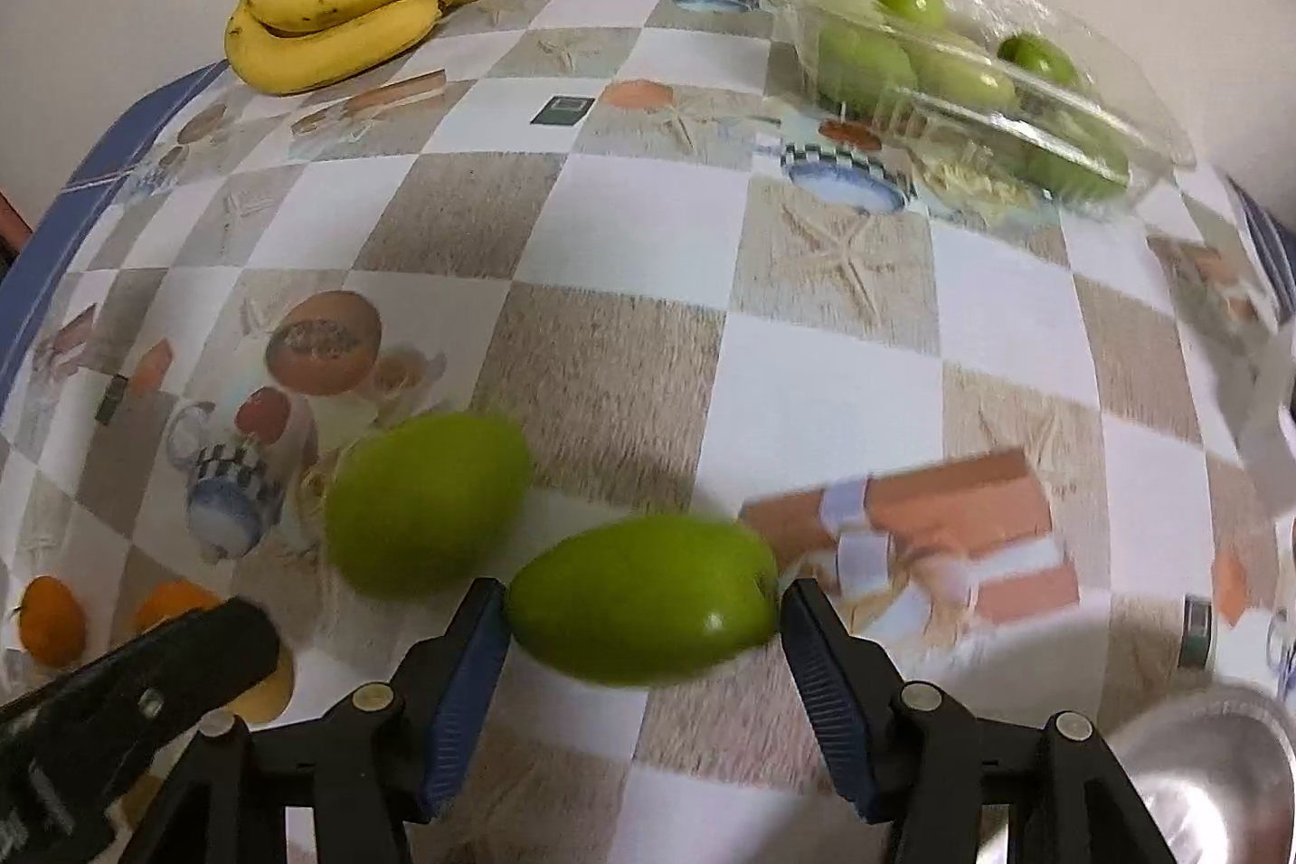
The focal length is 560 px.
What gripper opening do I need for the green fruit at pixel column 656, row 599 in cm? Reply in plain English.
The real width of the green fruit at pixel column 656, row 599 is roughly 3.2 centimeters.

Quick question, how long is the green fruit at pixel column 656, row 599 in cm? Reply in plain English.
The span of the green fruit at pixel column 656, row 599 along its longest direction is 5.4 centimeters.

